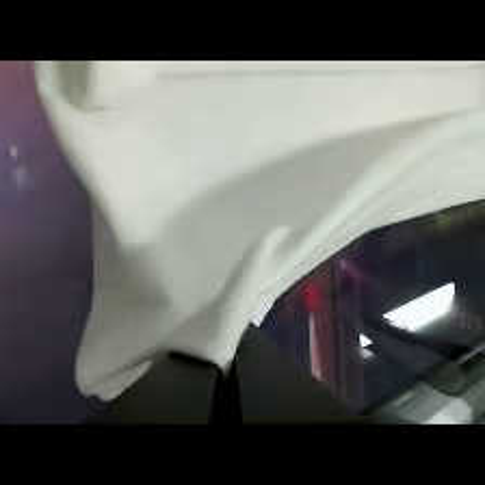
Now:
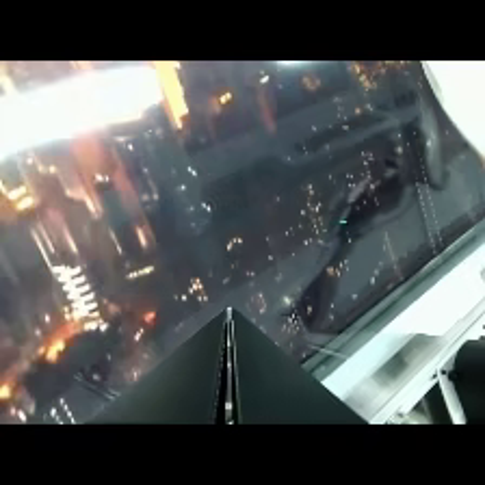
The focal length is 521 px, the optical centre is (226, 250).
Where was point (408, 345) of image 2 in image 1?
out of view
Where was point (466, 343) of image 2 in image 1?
out of view
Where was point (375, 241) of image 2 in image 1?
out of view
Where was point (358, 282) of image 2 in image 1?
out of view
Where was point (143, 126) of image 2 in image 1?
out of view
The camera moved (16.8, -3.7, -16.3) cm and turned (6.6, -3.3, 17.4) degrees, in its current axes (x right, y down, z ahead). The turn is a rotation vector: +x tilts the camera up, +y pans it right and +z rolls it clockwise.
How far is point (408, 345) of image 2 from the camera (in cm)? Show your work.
In image 1: out of view, so can't triangulate
Depth by eye ≈ 73.8 cm
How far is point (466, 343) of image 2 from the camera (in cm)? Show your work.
In image 1: out of view, so can't triangulate
Depth by eye ≈ 77.9 cm
